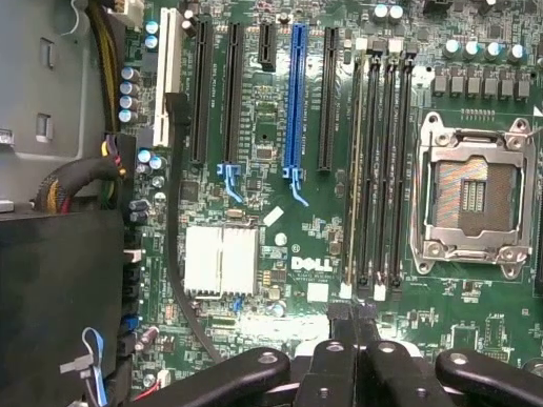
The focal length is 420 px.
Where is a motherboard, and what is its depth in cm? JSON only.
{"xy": [369, 164], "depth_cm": 26.6}
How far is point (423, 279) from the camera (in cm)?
26.8
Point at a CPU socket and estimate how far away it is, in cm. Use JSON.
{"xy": [471, 214], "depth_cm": 26.3}
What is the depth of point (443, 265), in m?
0.27
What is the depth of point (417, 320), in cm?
26.8
